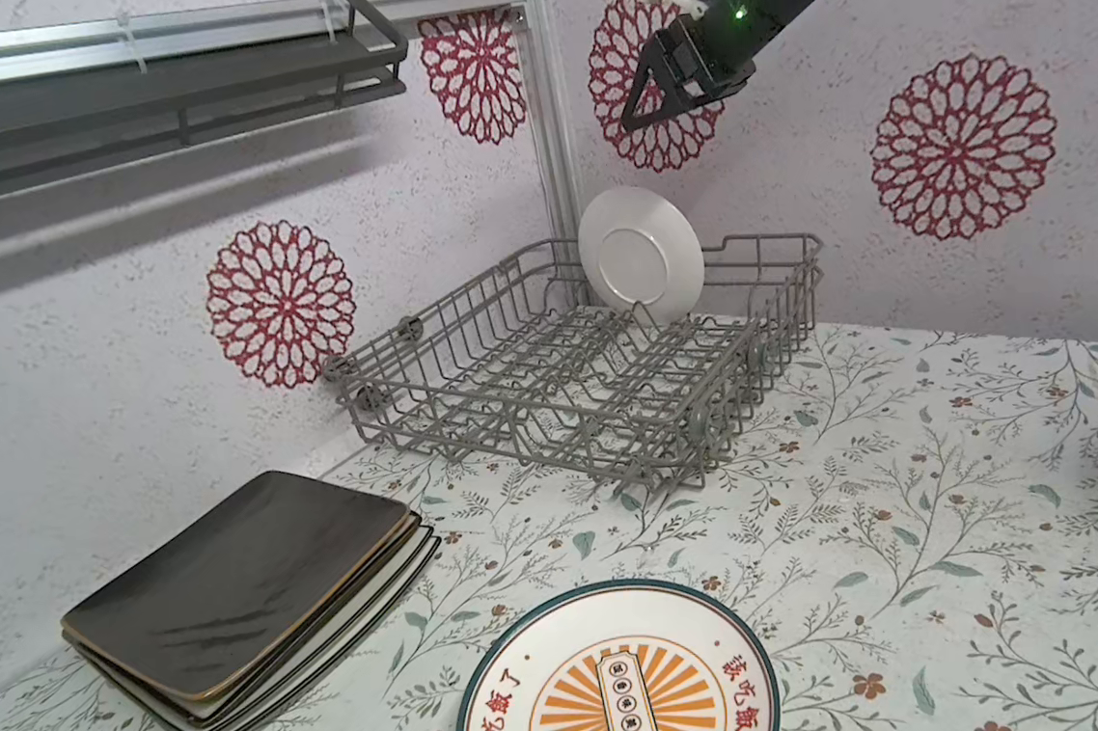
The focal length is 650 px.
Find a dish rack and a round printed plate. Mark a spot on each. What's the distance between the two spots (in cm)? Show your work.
Dish rack: at (518, 370), depth ≈ 85.6 cm
Round printed plate: at (621, 700), depth ≈ 38.7 cm
Difference across the image ≈ 25.8 cm
Depth difference = 85.6 - 38.7 = 46.9 cm
Total distance = sqrt(difference across the image^2 + depth difference^2) = sqrt(25.8^2 + 46.9^2) = 53.5 cm
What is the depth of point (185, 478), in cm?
67.4
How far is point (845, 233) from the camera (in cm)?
79.1
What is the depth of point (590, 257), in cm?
83.4
